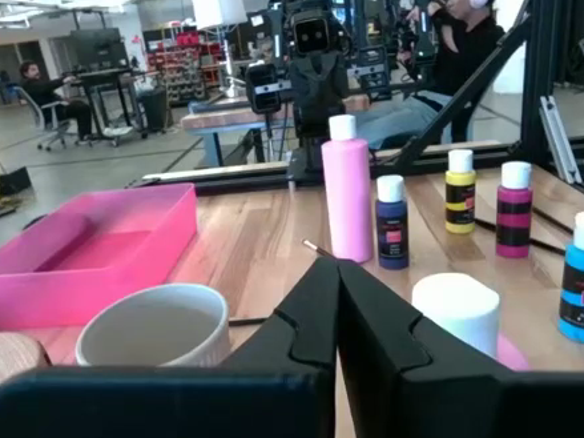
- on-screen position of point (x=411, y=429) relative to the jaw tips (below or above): below
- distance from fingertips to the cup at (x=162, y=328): 21 centimeters
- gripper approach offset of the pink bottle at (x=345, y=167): 36 centimeters
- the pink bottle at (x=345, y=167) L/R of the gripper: right
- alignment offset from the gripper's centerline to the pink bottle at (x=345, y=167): 4 centimeters right, 6 centimeters down
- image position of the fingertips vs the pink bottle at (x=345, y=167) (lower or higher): lower
